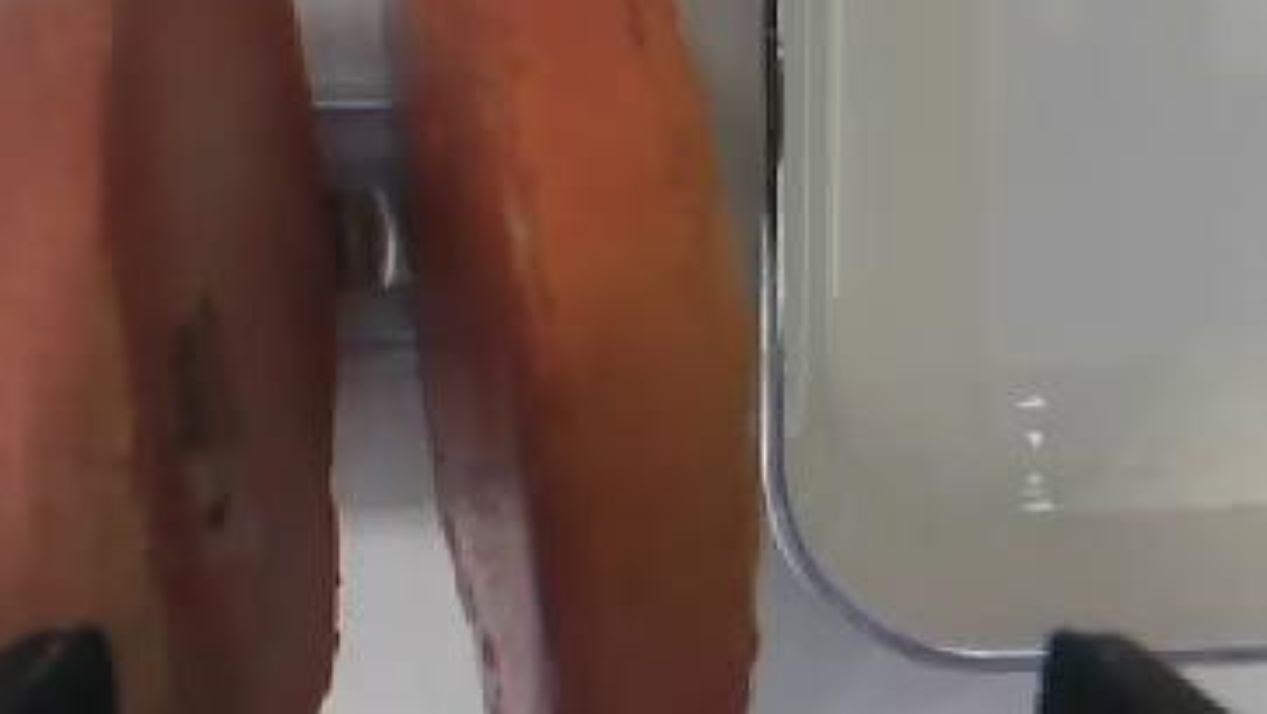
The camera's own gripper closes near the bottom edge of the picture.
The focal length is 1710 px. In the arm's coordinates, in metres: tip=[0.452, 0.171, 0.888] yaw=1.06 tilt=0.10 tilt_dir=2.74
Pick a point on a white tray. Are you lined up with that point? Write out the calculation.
White tray: at (796, 243)
Spot straight below the gripper: (577, 616)
Offset right in the picture ~ 0.028 m
Offset up in the picture ~ 0.008 m
Picture right, in the arm's axes = (cos(yaw), sin(yaw)) = (cos(1.06), sin(1.06)) = (0.489, 0.872)
Picture up, in the arm's axes = (-sin(yaw), cos(yaw)) = (-0.872, 0.489)
Move = offset right * picture right + offset up * picture up = 0.028 * (0.489, 0.872) + 0.008 * (-0.872, 0.489) = (0.007, 0.028) m
Goal = tip + move = (0.452, 0.171) + (0.007, 0.028) = (0.459, 0.199) m
Length of the move = sqrt(0.007**2 + 0.028**2) = 0.029 m
Lined up (within 0.02 m)? 0.029 >= 0.02, so no
